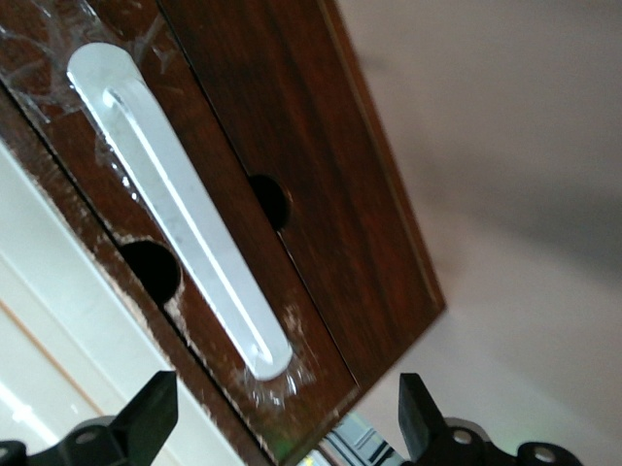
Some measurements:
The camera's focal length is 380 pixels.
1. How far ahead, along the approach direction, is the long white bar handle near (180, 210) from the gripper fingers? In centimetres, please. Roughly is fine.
About 4 cm.
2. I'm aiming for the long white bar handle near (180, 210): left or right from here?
Left.
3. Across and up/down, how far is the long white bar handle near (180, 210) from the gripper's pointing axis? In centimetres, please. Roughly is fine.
Left: 6 cm; up: 6 cm.
